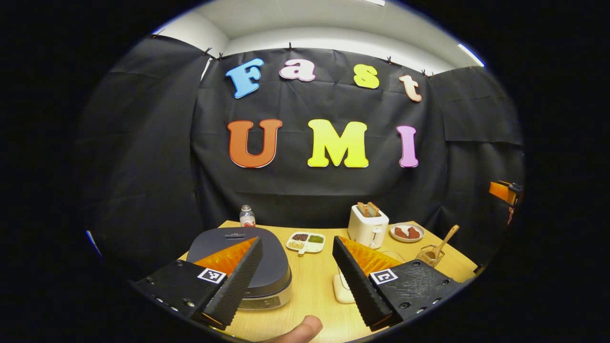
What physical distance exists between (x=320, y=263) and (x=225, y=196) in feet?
2.005

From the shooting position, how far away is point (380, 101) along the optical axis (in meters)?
0.744

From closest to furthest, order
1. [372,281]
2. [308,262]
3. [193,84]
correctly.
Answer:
[372,281]
[308,262]
[193,84]

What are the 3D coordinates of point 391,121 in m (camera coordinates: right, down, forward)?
(0.509, -0.352, 0.743)

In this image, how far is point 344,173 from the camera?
30.00 inches

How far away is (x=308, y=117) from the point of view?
0.740m

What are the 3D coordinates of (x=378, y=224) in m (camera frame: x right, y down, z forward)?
(0.257, 0.200, 0.457)

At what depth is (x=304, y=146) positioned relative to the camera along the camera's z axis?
29.40 inches

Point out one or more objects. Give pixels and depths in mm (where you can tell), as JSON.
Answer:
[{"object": "small bottle", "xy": [247, 216], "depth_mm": 597}, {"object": "white toaster", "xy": [367, 225], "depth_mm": 464}, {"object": "white sectioned dish", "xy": [306, 241], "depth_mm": 578}, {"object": "rice cooker", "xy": [270, 268]}]

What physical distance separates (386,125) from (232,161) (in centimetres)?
88.3

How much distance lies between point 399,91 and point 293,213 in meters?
1.103

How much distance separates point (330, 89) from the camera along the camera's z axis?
0.731 metres

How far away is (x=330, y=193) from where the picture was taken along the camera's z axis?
76.5cm

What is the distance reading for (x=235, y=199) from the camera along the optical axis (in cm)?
74.7

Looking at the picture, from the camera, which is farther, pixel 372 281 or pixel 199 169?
pixel 199 169

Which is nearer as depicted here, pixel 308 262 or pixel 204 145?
pixel 308 262

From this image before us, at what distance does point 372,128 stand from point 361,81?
1.190 feet

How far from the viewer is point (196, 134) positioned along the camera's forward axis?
0.699 m
